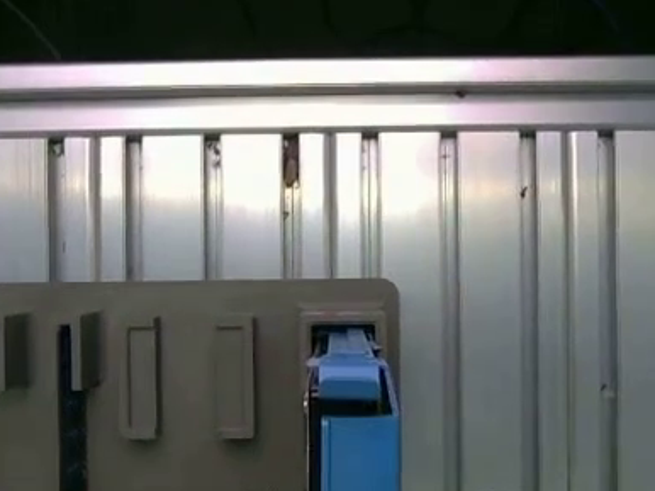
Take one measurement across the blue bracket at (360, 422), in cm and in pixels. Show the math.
Physical size ≈ 2.0 cm
Opposite edges: (321, 425), (397, 420)
Apparent size = √((397 − 321)² + (425 − 420)²) = 76 px
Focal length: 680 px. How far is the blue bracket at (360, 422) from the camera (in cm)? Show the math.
Distance from the camera = focal length × physical size ÷ apparent size = 680 × 2.0 ÷ 76 = 17.9 cm
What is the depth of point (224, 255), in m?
0.339
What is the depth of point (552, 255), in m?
0.339
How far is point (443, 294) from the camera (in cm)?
33.9
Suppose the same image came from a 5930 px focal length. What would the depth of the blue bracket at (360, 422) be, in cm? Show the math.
Distance from the camera = focal length × physical size ÷ apparent size = 5930 × 2.0 ÷ 76 = 156.1 cm
